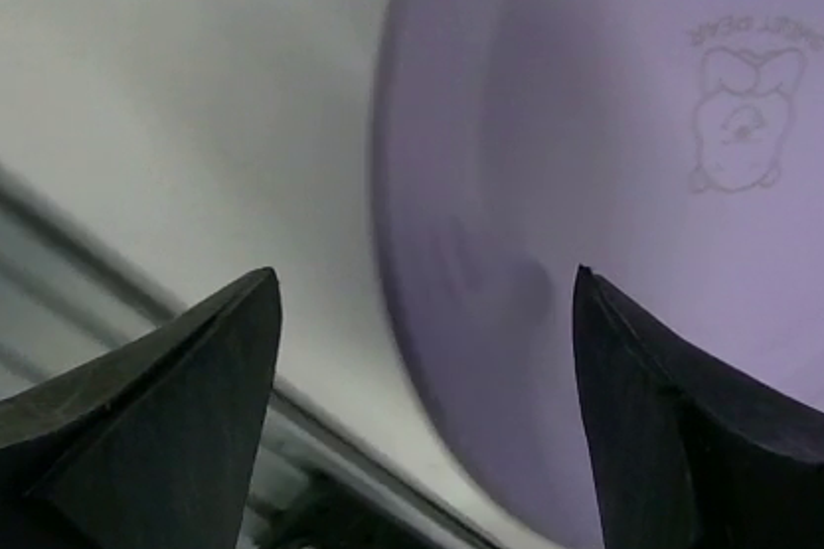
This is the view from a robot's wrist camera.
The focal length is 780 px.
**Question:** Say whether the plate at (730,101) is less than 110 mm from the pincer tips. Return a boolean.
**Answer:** true

